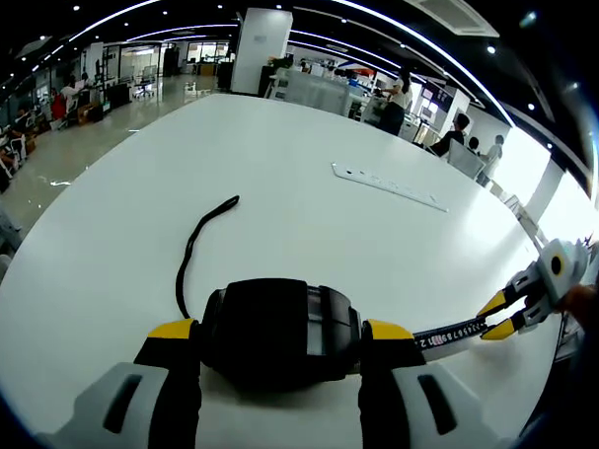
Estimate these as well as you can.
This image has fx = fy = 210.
Operator: The thin black lanyard @ (189, 247) — depth in mm? Return JSON.
Robot: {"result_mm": 172}
Operator: Which is at less depth: point (113, 261) or the black tape measure case @ (278, 328)? Return JSON.
Robot: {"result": "black tape measure case @ (278, 328)"}
Operator: Please compute the straight-line distance between point (336, 175) and the thin black lanyard @ (189, 247). (Unit: mm) Return JSON.
Robot: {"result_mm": 271}
